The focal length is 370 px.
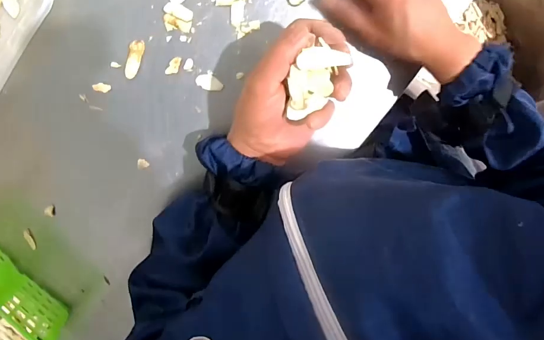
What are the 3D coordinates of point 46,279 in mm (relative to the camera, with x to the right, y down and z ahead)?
(-308, 167, 416)

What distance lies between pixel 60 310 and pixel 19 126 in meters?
0.237

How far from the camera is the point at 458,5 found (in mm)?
350

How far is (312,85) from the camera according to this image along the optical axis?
0.965 feet

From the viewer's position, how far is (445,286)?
0.553ft

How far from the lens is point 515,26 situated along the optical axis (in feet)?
2.260

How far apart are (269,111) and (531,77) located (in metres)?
0.831

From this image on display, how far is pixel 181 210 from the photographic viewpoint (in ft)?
1.129

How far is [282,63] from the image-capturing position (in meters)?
0.283

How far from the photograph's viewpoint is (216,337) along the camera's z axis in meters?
0.243

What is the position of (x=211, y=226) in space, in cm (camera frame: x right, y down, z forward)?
(-5.5, 5.2, 32.9)

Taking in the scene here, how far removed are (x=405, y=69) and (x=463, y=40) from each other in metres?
0.078

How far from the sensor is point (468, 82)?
0.955ft

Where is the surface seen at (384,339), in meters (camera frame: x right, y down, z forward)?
(0.054, 0.092, 0.171)

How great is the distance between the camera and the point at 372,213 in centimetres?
22.7
